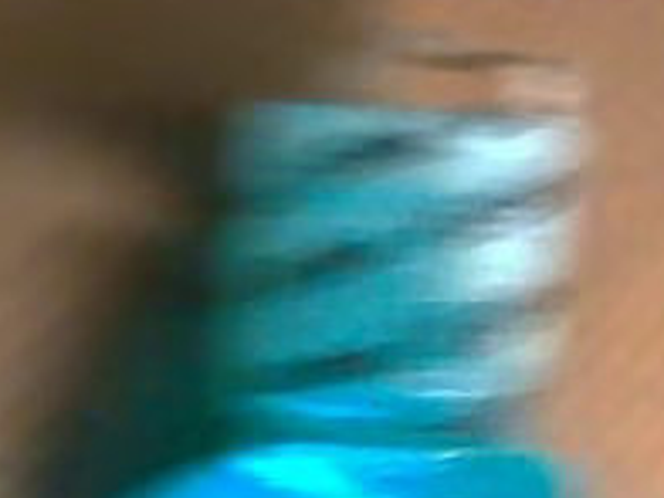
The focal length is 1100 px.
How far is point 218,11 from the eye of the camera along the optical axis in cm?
12.8

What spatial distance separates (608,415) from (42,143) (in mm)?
128

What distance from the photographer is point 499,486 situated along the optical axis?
4.58 inches

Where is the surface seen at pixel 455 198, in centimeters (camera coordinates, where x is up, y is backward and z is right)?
(0.5, -11.3, 1.2)

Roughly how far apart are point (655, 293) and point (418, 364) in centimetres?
11.1

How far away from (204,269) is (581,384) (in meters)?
0.09

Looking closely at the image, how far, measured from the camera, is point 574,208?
188 millimetres

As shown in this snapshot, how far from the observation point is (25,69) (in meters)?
0.11

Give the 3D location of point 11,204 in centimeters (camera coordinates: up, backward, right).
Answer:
(0.5, -11.1, -3.3)

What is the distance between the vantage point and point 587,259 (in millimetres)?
193

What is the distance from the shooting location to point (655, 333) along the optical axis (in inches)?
8.42

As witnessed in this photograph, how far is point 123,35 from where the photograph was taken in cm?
11.8

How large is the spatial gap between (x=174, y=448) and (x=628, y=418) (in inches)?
4.29

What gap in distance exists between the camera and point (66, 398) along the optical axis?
11.8cm

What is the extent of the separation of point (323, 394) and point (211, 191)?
0.03m

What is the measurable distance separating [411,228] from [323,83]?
0.121 ft

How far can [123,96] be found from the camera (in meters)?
0.12

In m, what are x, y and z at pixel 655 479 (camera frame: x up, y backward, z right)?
(-0.045, -0.223, 0.061)
